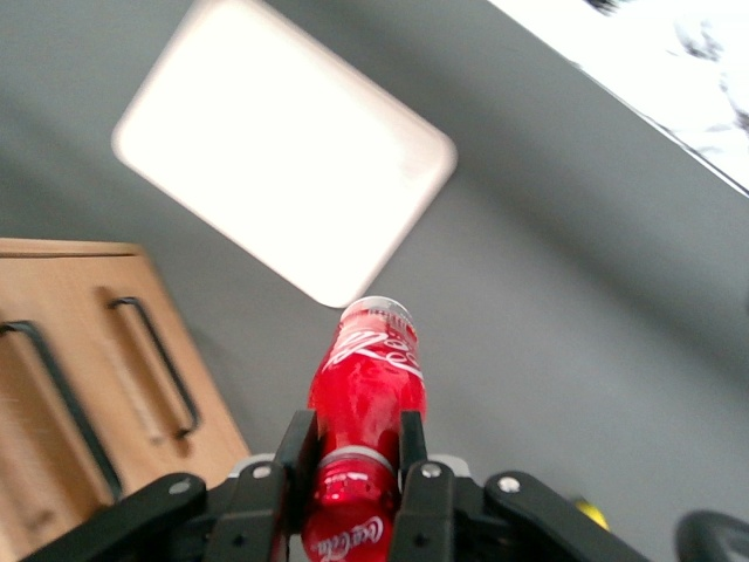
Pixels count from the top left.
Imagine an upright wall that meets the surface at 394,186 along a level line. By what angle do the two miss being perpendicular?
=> 1 degree
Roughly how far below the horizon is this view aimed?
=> 85 degrees
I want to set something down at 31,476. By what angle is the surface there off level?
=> 84 degrees
